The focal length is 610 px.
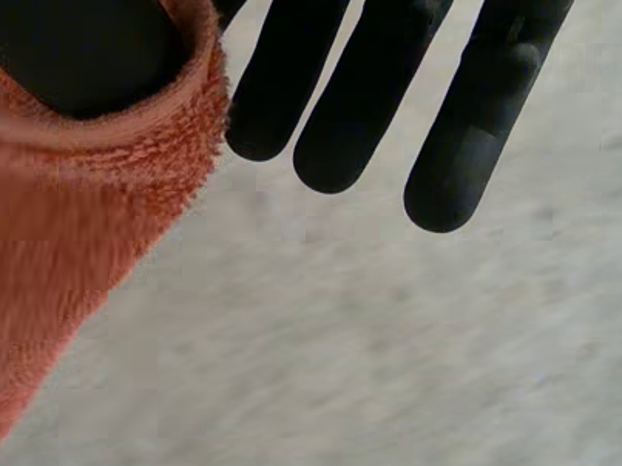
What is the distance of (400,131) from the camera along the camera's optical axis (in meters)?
0.542

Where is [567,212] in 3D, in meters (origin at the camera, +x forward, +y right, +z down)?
(0.575, 0.231, -0.020)

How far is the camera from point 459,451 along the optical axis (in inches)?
22.65

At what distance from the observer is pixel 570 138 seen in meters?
0.569

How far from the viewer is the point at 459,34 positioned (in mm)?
537

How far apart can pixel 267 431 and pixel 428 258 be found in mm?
209

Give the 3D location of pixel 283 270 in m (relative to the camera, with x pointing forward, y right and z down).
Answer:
(0.531, -0.025, 0.032)

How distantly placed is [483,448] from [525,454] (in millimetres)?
41

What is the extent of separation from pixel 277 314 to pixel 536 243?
244 millimetres

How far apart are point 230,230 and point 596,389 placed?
1.219ft

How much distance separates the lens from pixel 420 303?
557 millimetres

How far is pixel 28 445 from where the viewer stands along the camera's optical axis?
1.609ft

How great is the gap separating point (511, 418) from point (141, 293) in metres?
0.356

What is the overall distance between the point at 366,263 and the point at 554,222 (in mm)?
178

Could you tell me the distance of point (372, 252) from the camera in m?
0.545

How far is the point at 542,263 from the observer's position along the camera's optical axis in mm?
576

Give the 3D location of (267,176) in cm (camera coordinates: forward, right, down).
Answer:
(52.4, -3.8, -4.9)

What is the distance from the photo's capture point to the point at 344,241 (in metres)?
0.540
